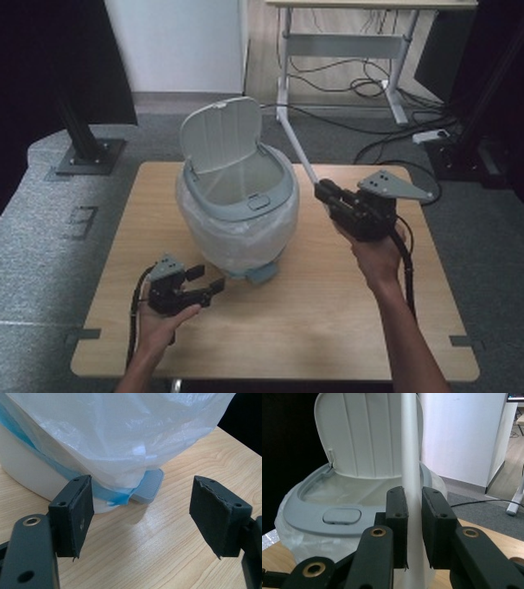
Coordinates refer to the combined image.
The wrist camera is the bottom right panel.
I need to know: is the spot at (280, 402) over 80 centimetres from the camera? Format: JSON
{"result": true}
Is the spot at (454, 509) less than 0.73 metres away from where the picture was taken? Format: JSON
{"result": false}
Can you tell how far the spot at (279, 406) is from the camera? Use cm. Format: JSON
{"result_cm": 105.7}
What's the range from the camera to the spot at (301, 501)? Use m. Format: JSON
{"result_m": 0.226}
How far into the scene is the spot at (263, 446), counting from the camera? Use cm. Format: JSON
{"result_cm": 106.4}
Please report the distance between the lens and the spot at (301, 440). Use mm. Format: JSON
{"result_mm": 1200}
